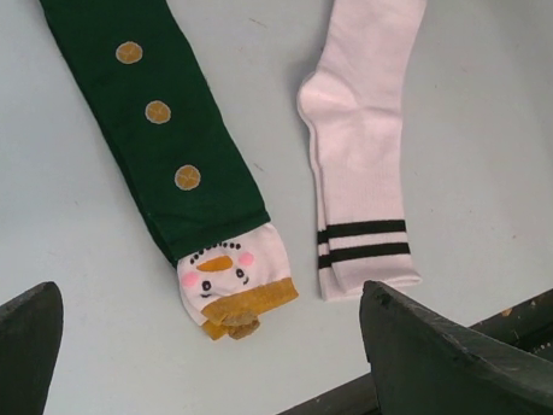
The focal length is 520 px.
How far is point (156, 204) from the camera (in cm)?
33.0
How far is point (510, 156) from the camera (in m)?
0.46
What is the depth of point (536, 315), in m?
0.46
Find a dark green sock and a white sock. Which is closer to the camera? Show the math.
Dark green sock: at (122, 42), depth ~ 34.3 cm
White sock: at (349, 93), depth ~ 39.6 cm
Depths: 34.3 < 39.6
Answer: dark green sock
